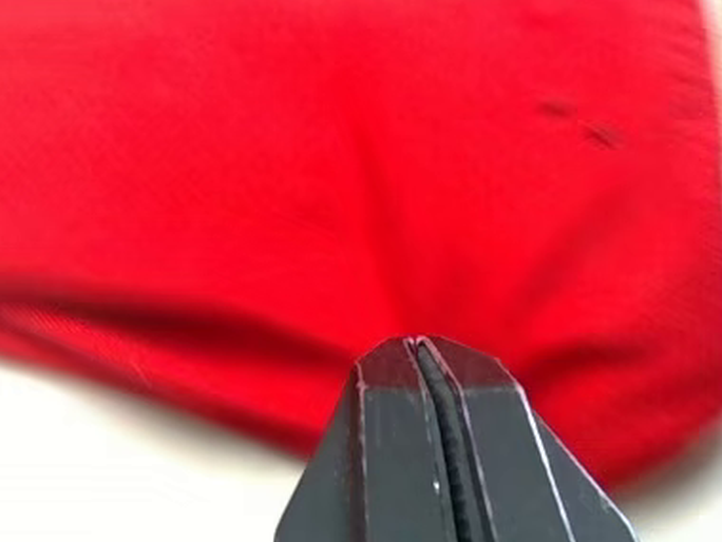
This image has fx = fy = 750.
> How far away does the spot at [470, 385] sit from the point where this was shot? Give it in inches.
2.9
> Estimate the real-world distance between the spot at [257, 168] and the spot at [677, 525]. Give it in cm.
7.9
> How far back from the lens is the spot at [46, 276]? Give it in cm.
10.6
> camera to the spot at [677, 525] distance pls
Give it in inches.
3.8
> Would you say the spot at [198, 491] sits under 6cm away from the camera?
Nope.
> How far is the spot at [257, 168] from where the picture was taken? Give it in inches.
4.7
